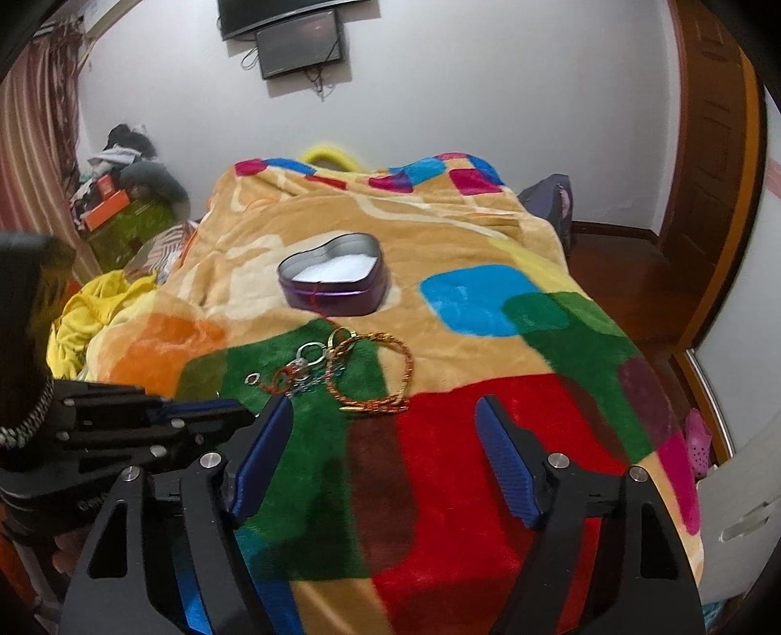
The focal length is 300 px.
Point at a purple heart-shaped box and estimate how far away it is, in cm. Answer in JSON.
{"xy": [361, 296], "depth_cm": 23.7}
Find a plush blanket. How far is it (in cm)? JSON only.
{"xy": [383, 525], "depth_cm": 11.6}
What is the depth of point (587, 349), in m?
0.19
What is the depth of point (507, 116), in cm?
110.2
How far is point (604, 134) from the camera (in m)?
1.03
